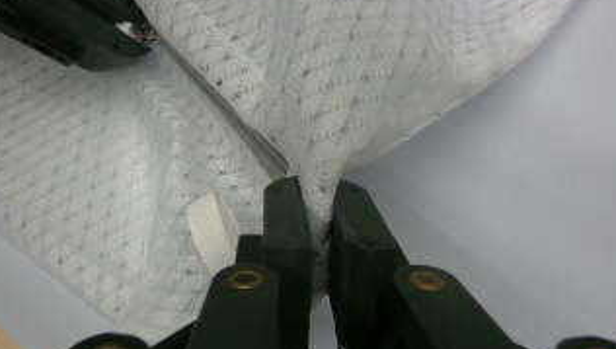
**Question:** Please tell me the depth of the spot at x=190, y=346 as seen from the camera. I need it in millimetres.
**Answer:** 53 mm.

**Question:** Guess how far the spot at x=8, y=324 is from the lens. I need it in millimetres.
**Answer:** 141 mm.

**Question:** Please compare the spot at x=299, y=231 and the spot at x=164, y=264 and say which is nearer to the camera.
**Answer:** The spot at x=299, y=231.

